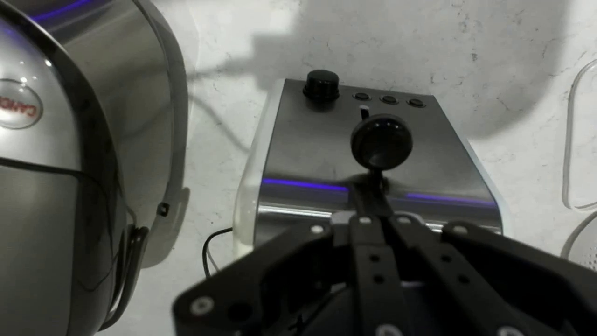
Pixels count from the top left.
1. Estimate how far from the lens the spot at pixel (564,168) is. Reply in plain English.
That's 36.5 cm.
2. Kindly provide the distance between the spot at pixel (370,77) and the spot at pixel (564,168). Reply in plain English.
Roughly 23.7 cm.
3. Farther one, the spot at pixel (220,177) or the spot at pixel (420,75)? Reply in plain English.
It would be the spot at pixel (220,177).
4. Who's closer to the camera, the spot at pixel (370,77) or the spot at pixel (271,137)? Reply in plain English.
The spot at pixel (271,137) is closer to the camera.
